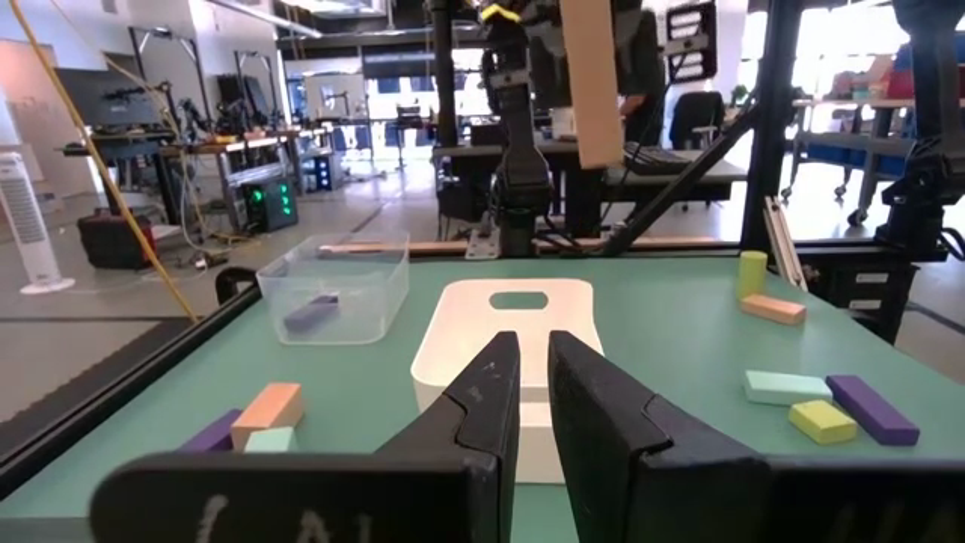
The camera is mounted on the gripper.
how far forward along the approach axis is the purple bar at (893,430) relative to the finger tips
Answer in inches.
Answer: 7.5 in
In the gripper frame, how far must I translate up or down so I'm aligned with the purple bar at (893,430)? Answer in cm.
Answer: Down by 16.6 cm
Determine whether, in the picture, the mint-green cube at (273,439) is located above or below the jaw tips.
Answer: Below
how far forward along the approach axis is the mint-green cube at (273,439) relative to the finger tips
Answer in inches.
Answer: 7.4 in
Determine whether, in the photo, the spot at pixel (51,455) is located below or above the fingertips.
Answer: Below
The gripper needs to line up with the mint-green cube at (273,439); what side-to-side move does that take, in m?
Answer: Left by 0.162 m
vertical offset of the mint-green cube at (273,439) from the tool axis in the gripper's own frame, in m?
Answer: Down by 0.171 m
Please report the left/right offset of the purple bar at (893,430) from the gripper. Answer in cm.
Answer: Right by 28.0 cm
